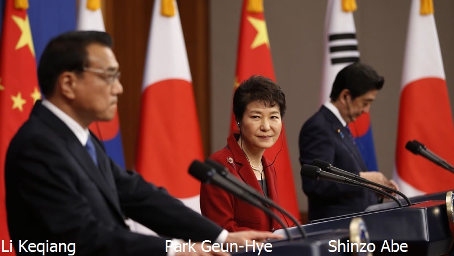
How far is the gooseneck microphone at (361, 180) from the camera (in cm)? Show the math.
Edge pixels: (313, 160), (410, 201)
Real span across the view ≈ 42.5 cm
Apparent span = √((410 − 313)² + (201 − 160)²) = 105 px
Focal length ≈ 1270 px
Depth = focal length × real span / apparent span = 1270 × 42.5 / 105 = 514.0 cm
